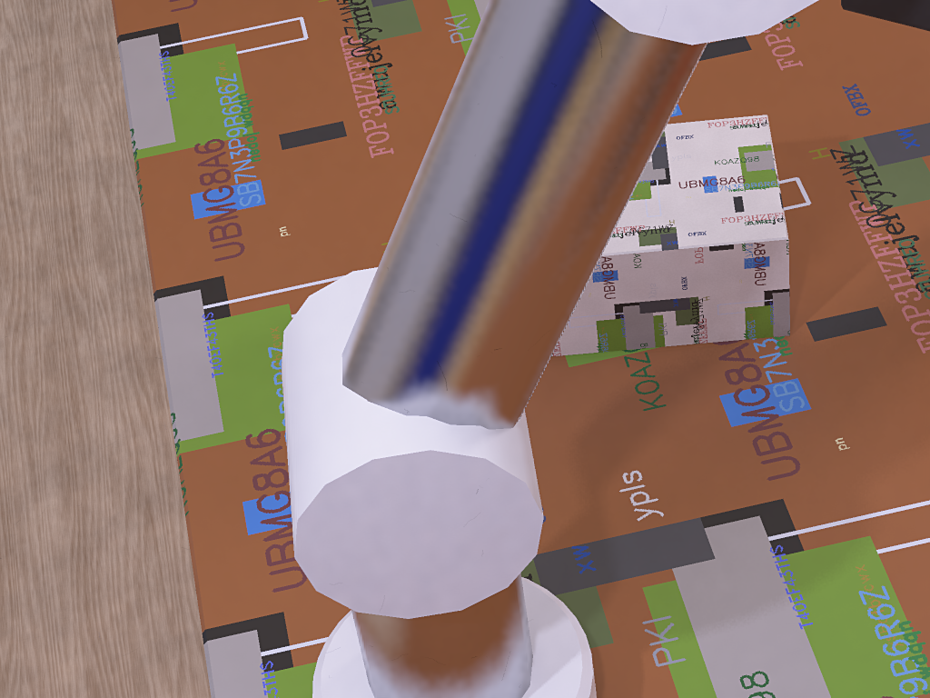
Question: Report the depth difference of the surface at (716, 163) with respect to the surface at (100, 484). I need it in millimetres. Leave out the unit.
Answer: -1284

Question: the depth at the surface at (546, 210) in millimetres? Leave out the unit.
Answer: 705

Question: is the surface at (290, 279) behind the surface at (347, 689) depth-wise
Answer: yep

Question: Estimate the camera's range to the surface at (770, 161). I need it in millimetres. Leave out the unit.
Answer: 1072

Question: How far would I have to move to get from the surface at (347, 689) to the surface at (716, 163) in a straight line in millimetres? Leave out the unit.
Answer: 326

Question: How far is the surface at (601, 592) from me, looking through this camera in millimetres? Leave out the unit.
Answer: 979

